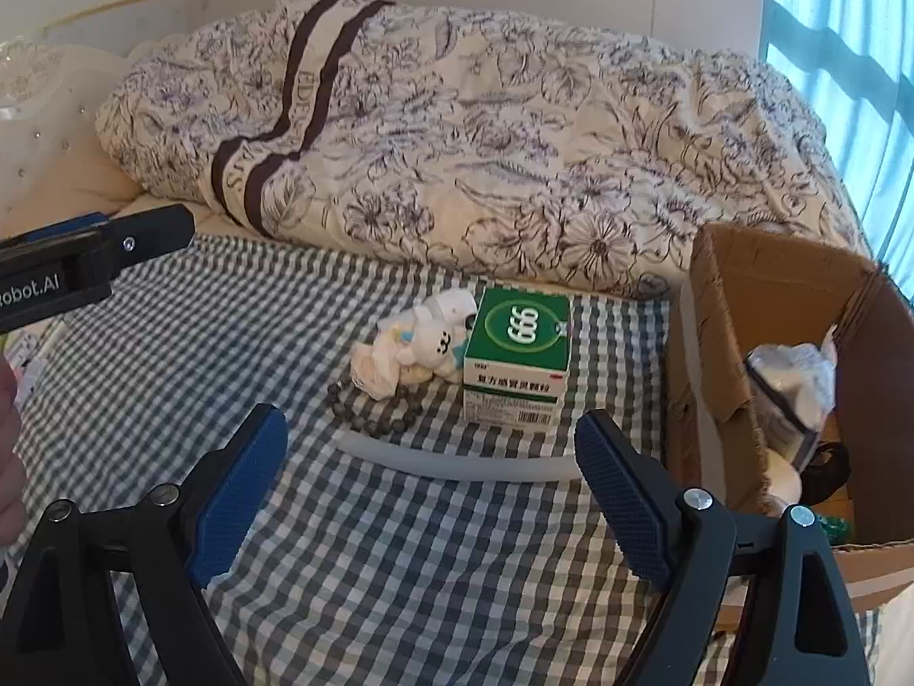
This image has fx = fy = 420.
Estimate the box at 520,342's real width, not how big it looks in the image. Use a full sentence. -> From the image, the width of the box at 520,342 is estimated at 7.4 cm.
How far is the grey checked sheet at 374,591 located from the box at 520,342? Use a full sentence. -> The actual distance between the grey checked sheet at 374,591 and the box at 520,342 is close to 21.0 cm.
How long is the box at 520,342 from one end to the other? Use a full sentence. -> The longest visible dimension of the box at 520,342 is 11.4 cm.
